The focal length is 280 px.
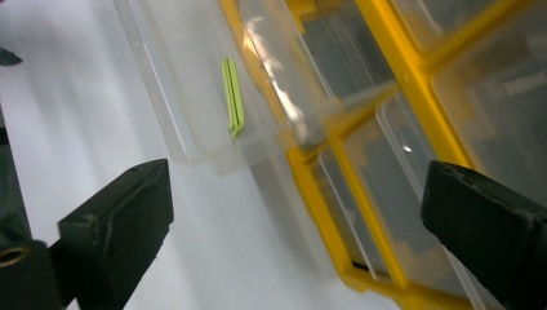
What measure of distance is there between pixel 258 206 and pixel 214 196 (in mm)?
49

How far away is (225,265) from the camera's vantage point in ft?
0.952

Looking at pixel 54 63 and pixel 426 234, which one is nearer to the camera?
pixel 426 234

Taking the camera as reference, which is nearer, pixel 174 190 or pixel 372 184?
pixel 372 184

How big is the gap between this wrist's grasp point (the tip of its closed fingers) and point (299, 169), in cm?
19.4

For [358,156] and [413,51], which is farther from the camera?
[358,156]

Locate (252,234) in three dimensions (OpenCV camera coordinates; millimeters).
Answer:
(-22, 86, 303)

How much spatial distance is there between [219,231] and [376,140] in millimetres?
195

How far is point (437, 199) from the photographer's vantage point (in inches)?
3.40

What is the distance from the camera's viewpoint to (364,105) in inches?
5.94

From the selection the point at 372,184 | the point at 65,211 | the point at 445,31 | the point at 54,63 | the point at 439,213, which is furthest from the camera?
the point at 54,63

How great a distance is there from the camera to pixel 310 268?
0.304 m

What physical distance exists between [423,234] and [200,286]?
0.217m

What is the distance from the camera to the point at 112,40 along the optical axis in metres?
0.333

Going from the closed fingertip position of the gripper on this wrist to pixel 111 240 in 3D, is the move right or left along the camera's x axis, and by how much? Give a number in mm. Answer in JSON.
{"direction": "left", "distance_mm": 44}

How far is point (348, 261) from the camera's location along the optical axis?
0.940ft

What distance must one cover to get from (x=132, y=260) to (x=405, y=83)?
13.0 cm

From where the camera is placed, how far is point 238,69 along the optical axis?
35.0 cm

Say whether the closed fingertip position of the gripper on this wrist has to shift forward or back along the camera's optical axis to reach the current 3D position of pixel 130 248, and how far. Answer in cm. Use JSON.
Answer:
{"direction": "back", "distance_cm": 4.5}

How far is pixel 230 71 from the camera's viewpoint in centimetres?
34.7

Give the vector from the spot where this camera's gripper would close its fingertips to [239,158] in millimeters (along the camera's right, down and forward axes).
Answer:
(-28, -5, 46)

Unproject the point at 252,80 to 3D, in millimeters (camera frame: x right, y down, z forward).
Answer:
(-26, -91, 348)

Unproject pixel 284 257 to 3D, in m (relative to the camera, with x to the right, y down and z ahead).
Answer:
(0.012, 0.111, 0.302)

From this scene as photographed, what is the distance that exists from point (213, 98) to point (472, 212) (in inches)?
11.84

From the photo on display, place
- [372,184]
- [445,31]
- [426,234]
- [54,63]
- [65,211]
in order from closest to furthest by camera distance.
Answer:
1. [445,31]
2. [426,234]
3. [372,184]
4. [65,211]
5. [54,63]

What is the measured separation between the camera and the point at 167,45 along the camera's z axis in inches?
13.48

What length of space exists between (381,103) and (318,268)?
0.219 m
